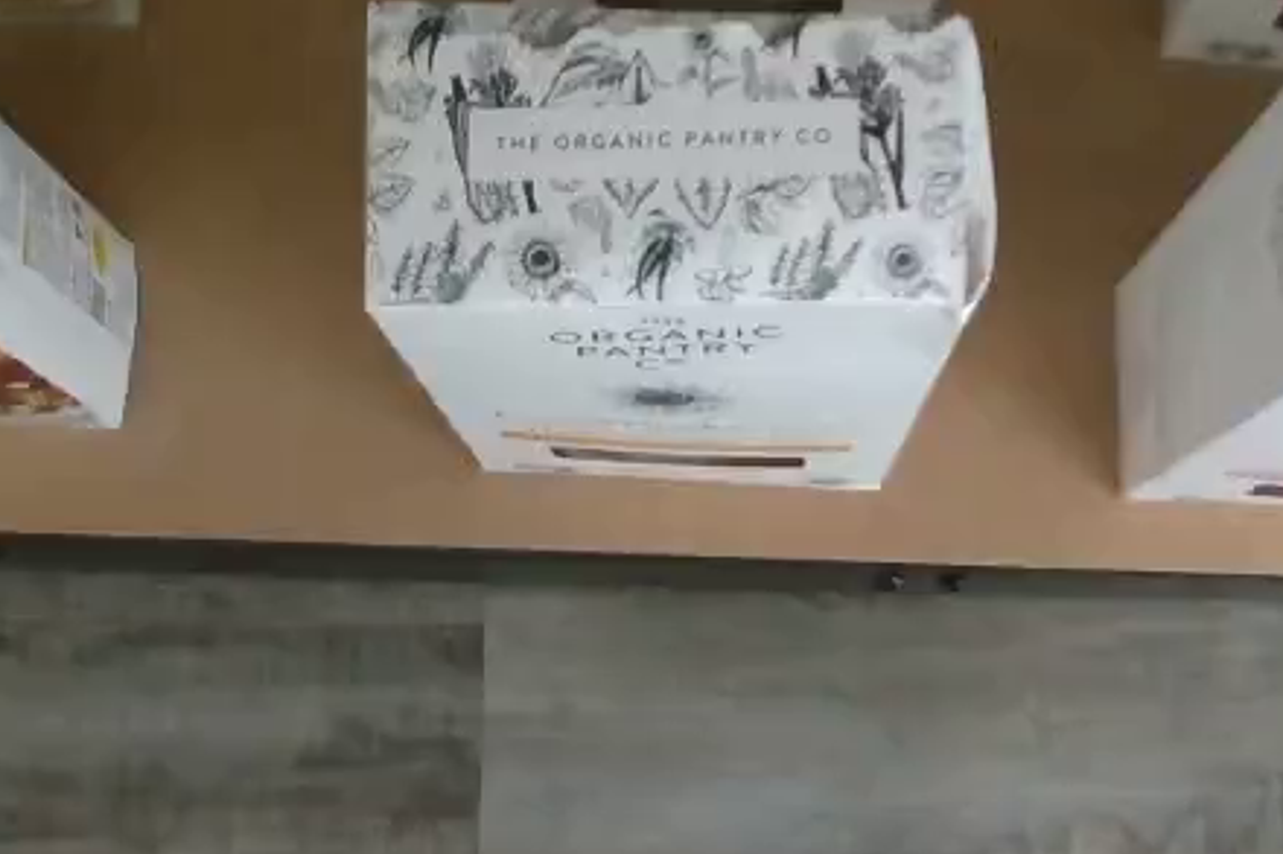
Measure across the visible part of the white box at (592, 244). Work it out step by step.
Real size: about 12.2 cm
Endpoints: (370, 237), (991, 257)
Size in pixels = sqrt((991 - 370)^2 + (257 - 237)^2) = 621 px
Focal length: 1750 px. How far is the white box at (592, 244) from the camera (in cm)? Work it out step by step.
Depth = focal length * real size / size in pixels = 1750 * 12.2 / 621 = 34.4 cm
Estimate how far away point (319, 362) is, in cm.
53.4
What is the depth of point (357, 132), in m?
0.544
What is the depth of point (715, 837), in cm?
58.1
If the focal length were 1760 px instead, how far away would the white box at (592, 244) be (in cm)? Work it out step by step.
Depth = focal length * real size / size in pixels = 1760 * 12.2 / 621 = 34.6 cm
